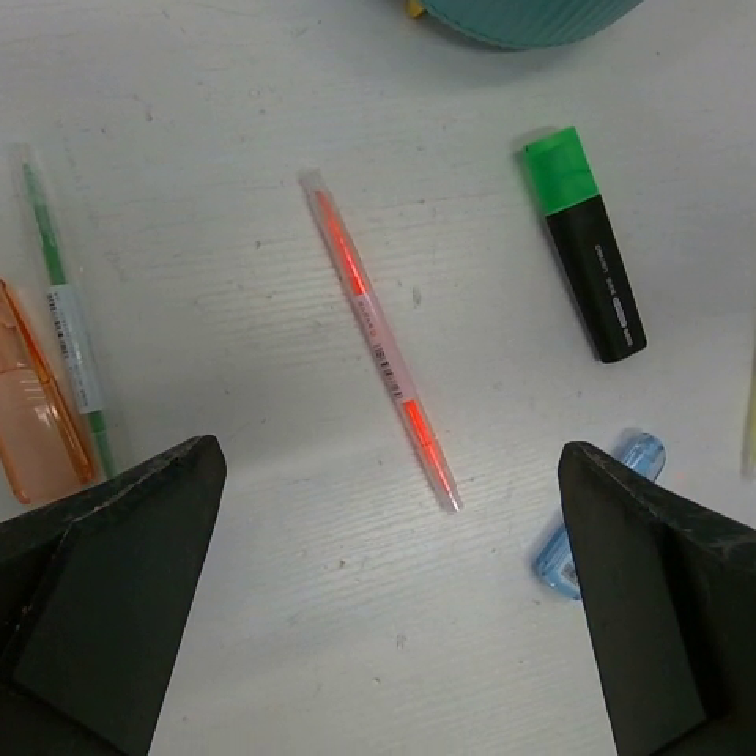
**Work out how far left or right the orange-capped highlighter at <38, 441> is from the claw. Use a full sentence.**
Measured left/right from the fingertips, the orange-capped highlighter at <38, 441> sits 13.0 centimeters to the left.

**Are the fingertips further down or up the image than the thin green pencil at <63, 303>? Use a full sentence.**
The fingertips are further down in the image.

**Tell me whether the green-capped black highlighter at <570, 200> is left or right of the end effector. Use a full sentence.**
In the photo, the green-capped black highlighter at <570, 200> is found to the right of the gripper.

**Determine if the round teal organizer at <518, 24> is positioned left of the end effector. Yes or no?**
no

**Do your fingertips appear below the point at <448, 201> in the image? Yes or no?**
Yes.

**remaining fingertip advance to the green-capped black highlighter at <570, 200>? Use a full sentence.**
The gripper's remaining advance to be level with the green-capped black highlighter at <570, 200> is 15.0 centimeters.

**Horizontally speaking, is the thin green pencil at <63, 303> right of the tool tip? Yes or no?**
no

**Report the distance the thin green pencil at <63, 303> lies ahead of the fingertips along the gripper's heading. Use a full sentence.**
Along the tool axis, the thin green pencil at <63, 303> sits beyond the tool tip by 8.7 centimeters.

